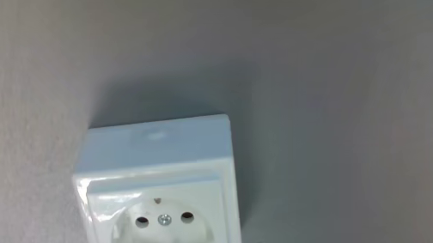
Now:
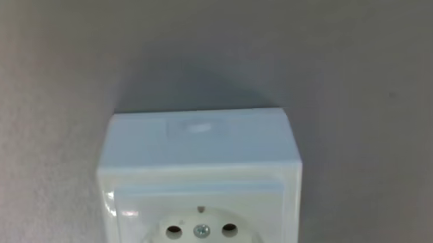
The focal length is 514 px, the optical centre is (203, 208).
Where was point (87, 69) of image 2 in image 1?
[63, 94]
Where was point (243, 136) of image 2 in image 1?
[191, 140]
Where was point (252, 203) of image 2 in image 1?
[197, 193]
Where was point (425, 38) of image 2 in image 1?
[337, 48]
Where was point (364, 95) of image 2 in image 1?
[293, 99]
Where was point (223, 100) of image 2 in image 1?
[177, 111]
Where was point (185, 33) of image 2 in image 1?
[139, 60]
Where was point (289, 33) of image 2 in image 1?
[224, 53]
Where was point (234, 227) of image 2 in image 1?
[191, 215]
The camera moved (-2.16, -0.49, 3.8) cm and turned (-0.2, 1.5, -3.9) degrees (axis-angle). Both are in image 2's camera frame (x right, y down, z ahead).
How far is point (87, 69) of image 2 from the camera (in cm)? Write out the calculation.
In image 1: (63, 94)
Lens distortion: small
Without the rotation = (63, 94) rotated by (0.2, -1.5, 3.9) degrees = (57, 81)
Disparity in x = 57 - 87 = -30 px
Pixels from centre = 57 - 203 = -146 px
Depth = (focal length * move right - pixels from centre * move ahead) / disparity = (514 * (-2.16) - (-146) * 3.8) / (-30) = (-1110.24 - (-554.8)) / (-30) = -555.44 / (-30) = 18.5 cm
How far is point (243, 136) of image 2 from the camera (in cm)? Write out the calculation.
In image 1: (191, 140)
Lens distortion: small
Without the rotation = (191, 140) rotated by (0.2, -1.5, 3.9) degrees = (182, 137)
Disparity in x = 182 - 243 = -61 px
Pixels from centre = 182 - 203 = -21 px
Depth = (focal length * move right - pixels from centre * move ahead) / disparity = (514 * (-2.16) - (-21) * 3.8) / (-61) = (-1110.24 - (-79.8)) / (-61) = -1030.44 / (-61) = 16.9 cm
